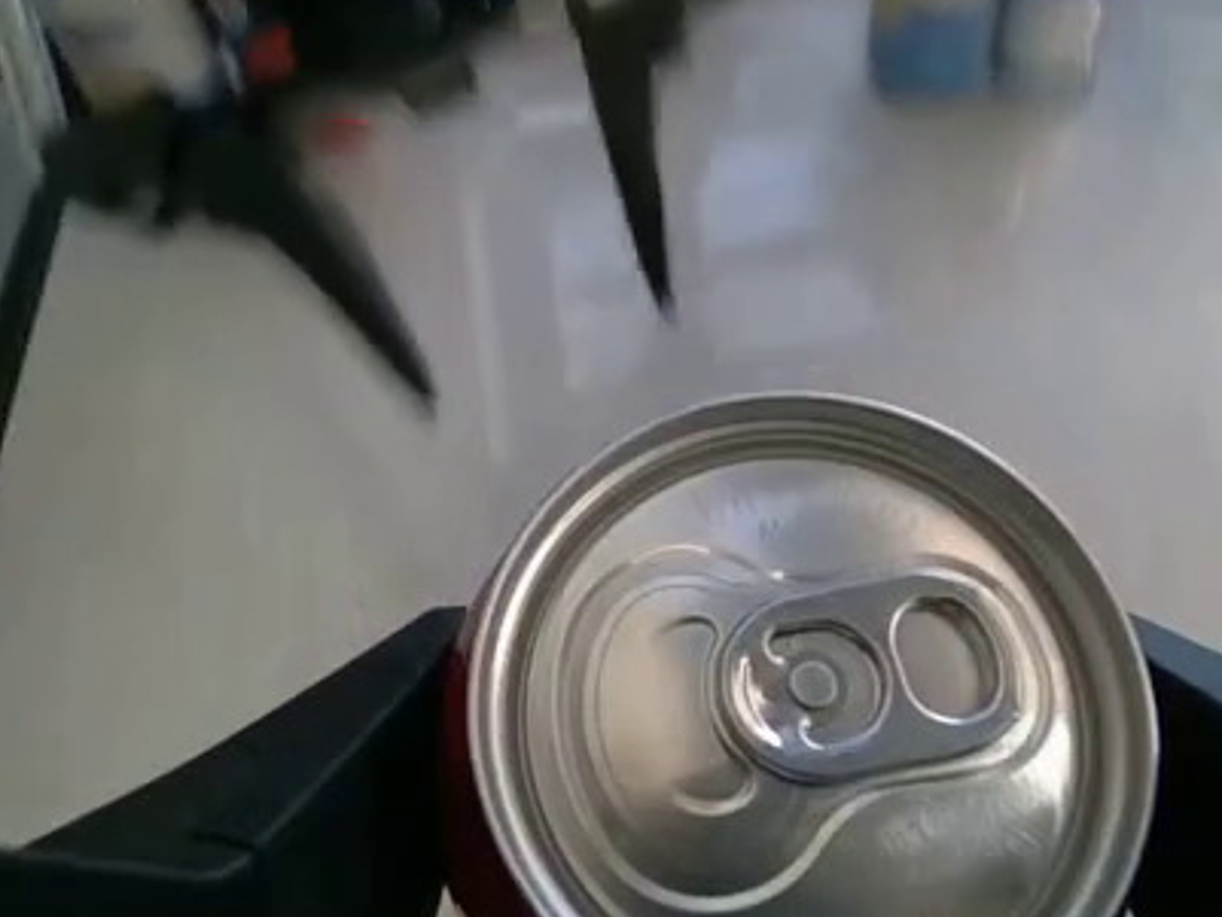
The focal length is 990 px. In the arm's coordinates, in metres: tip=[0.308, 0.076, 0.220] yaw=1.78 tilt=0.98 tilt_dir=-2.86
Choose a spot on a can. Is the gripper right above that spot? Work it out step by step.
Can: at (799, 690)
Going straight down, the gripper lands at: (774, 648)
Offset right in the image: about 0.002 m
Offset up in the image: about -0.013 m
Image right, in the arm's axes = (cos(yaw), sin(yaw)) = (cos(1.78), sin(1.78)) = (-0.208, 0.978)
Image up, in the arm's axes = (-sin(yaw), cos(yaw)) = (-0.978, -0.208)
Move = offset right * image right + offset up * image up = 0.002 * (-0.208, 0.978) + (-0.013) * (-0.978, -0.208) = (0.012, 0.005) m
Goal = tip + move = (0.308, 0.076) + (0.012, 0.005) = (0.320, 0.081) m
Length of the move = sqrt(0.012^2 + 0.005^2) = 0.013 m
Lined up (within 0.02 m)? 0.013 < 0.02, so yes
